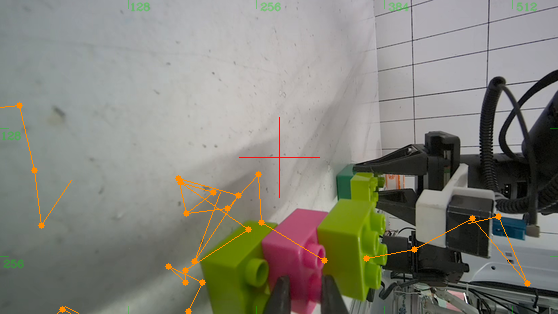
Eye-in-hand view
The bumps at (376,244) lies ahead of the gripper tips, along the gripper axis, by 1.2 centimeters.
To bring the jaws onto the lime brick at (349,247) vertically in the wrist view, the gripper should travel 1.3 centimeters up.
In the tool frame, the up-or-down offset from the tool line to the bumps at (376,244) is 0.8 centimeters up.
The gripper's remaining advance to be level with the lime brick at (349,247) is 0.7 centimeters.
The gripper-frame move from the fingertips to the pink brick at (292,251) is 0.1 centimeters to the left, 1.7 centimeters up and 0.1 centimeters forward.
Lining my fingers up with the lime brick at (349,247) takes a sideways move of 2.3 centimeters to the right.
